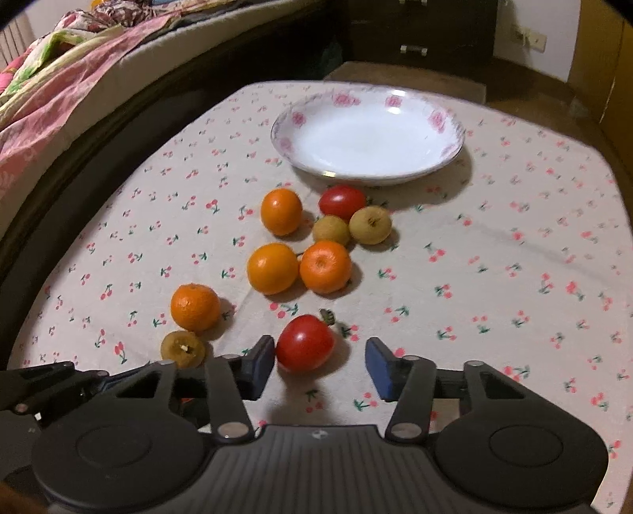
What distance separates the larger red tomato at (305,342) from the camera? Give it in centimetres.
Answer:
15.2
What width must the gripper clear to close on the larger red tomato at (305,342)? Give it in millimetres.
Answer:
29
